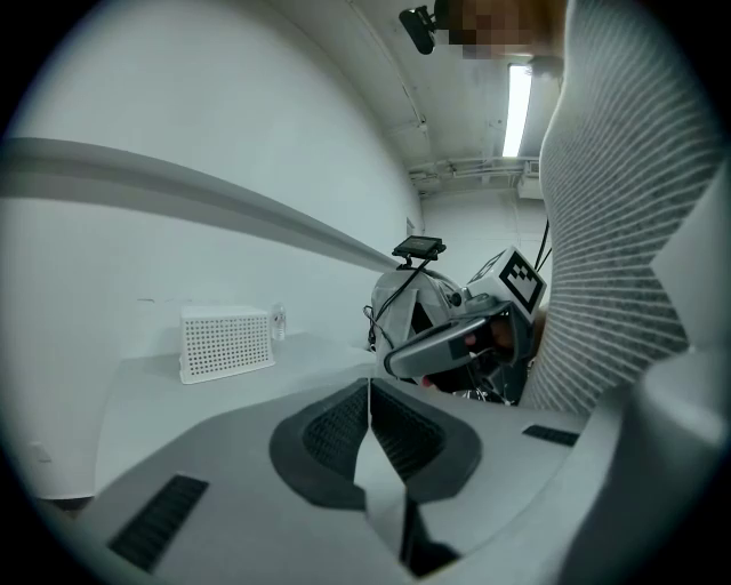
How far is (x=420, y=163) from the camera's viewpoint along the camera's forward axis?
2.366 meters

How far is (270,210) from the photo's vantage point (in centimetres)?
82.8

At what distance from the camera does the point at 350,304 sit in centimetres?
160.5

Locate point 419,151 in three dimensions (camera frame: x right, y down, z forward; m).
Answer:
(0.793, -2.107, 2.088)

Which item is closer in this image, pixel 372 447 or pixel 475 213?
pixel 372 447

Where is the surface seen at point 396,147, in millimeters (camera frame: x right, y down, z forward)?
(444, -2118, 2070)

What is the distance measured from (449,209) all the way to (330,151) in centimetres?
283.2

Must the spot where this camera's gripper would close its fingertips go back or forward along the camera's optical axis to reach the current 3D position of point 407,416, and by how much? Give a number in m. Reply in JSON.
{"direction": "back", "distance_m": 0.038}

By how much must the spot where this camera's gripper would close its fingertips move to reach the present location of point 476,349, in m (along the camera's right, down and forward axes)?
(0.104, 0.004, 0.043)

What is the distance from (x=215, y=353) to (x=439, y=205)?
391.6 centimetres

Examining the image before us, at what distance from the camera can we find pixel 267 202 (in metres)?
0.748

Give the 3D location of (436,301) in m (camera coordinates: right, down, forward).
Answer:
(0.163, 0.020, 0.382)

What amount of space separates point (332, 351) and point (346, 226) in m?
0.917

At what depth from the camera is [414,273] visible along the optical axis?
1.365ft

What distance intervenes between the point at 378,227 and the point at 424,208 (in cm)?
222.9

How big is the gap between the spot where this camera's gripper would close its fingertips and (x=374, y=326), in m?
0.448

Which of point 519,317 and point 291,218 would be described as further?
point 291,218

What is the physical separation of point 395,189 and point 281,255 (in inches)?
74.19

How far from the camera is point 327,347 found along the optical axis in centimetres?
87.5

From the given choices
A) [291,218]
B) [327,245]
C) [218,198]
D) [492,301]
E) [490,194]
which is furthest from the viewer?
[490,194]

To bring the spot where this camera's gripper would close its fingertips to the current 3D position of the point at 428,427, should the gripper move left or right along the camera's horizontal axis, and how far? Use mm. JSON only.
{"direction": "right", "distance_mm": 18}

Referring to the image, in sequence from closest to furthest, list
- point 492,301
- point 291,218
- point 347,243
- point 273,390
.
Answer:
point 492,301
point 273,390
point 291,218
point 347,243

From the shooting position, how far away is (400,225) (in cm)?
229.7

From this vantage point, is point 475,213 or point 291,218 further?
point 475,213

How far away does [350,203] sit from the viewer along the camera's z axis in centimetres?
129.2

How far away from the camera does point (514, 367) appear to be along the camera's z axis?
0.453ft

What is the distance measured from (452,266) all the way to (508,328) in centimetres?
321.4
